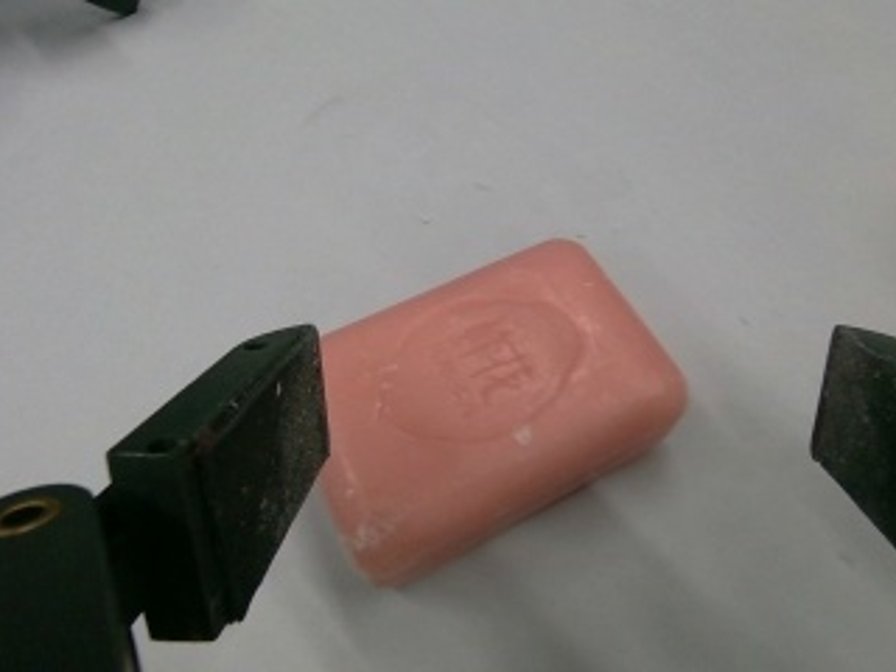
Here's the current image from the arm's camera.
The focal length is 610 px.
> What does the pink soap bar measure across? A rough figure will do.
About 75 mm.
